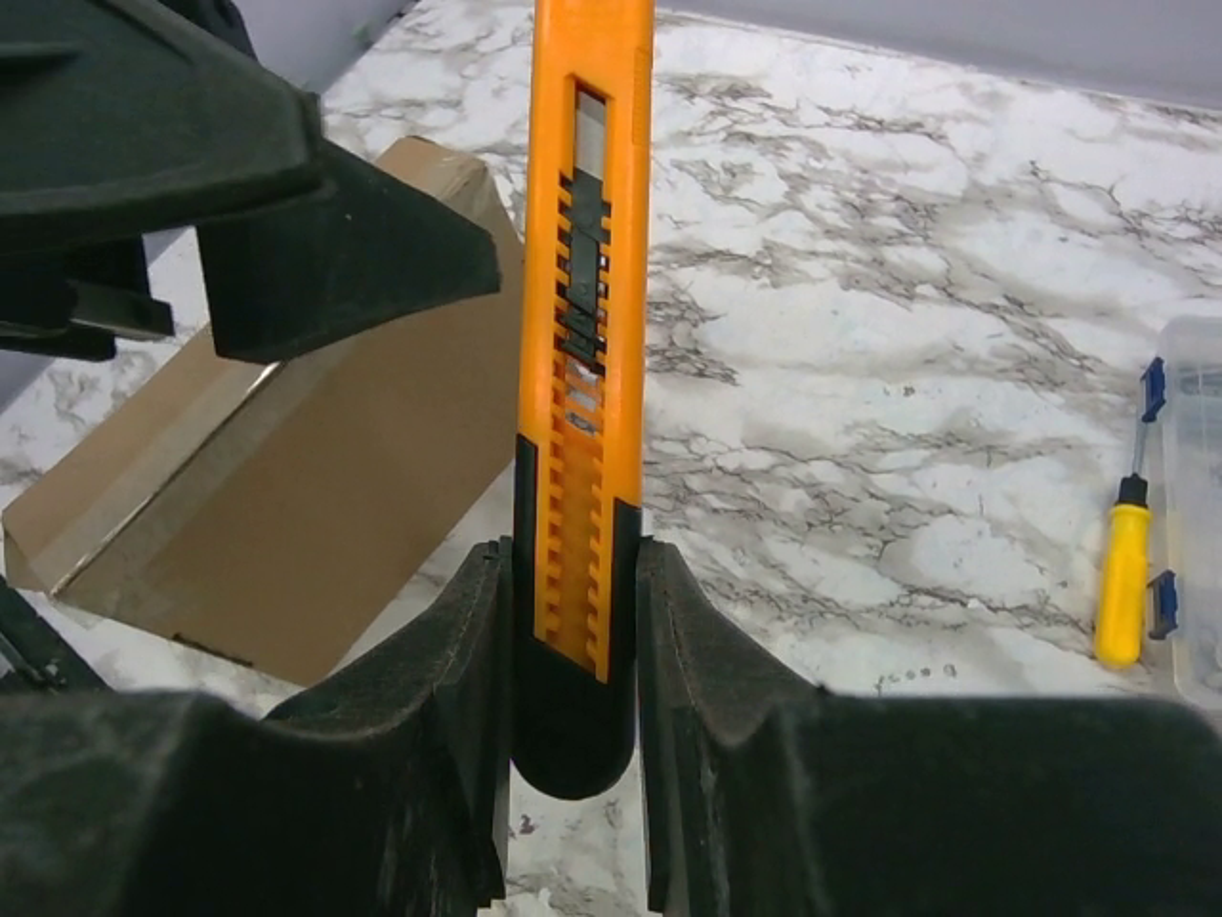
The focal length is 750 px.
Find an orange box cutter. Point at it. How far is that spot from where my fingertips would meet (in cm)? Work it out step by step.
Where the fingertips would meet: at (587, 562), depth ≈ 14.9 cm
Orange box cutter: at (587, 176), depth ≈ 13.8 cm
Ahead = object depth - fingertip depth = 13.8 - 14.9 = -1.1 cm
Right of the fingertips ≈ 0.0 cm
Down from the fingertips ≈ -7.3 cm
Total distance = √(ahead² + right² + down²) = √((-1.1)² + 0.0² + (-7.3)²) = 7.4 cm
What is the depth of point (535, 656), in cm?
13.5
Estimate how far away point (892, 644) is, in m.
0.385
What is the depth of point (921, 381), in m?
0.453
